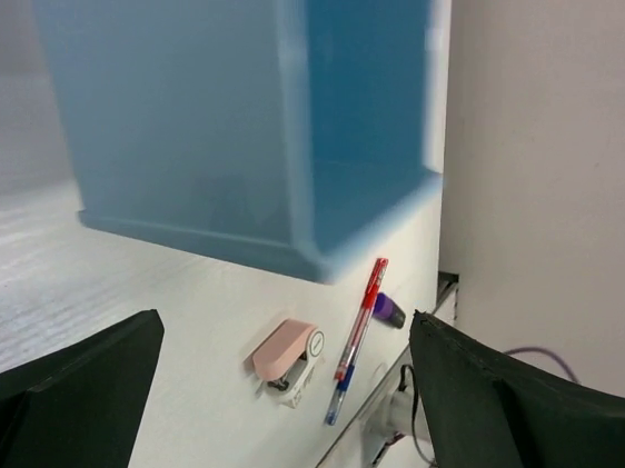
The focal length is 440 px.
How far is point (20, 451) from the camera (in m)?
0.077
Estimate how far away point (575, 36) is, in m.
0.601
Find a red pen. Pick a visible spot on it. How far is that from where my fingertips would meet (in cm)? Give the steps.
Where the fingertips would meet: pixel (281, 321), depth ~ 14.9 cm
Red pen: pixel (379, 269), depth ~ 49.5 cm
Forward = object depth - fingertip depth = 49.5 - 14.9 = 34.6 cm
Right of the fingertips ~ 9.6 cm
Down from the fingertips ~ -1.6 cm
Total distance = sqrt(forward**2 + right**2 + down**2) = sqrt(34.6**2 + 9.6**2 + (-1.6)**2) = 35.9 cm
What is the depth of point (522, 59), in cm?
64.4
